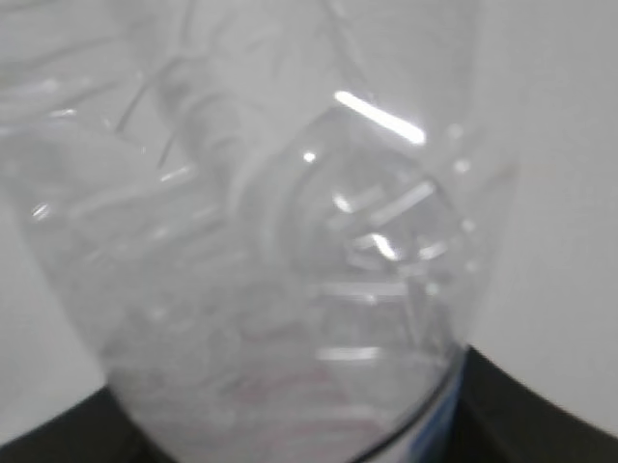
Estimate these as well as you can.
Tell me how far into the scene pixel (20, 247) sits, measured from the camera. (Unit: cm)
24.9 cm
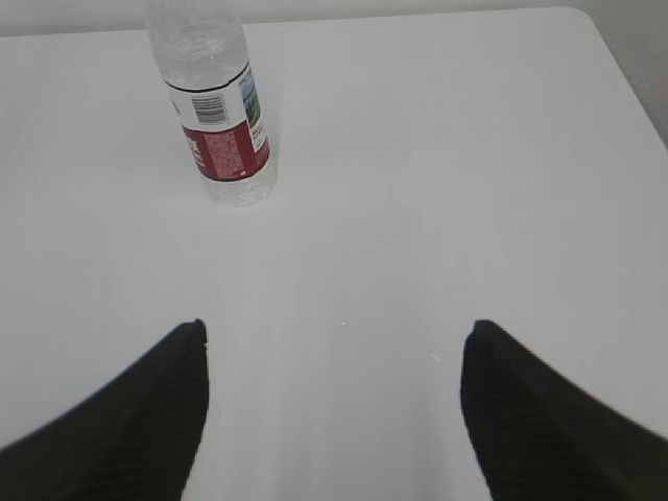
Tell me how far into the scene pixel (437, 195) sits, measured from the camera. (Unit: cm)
43.7 cm
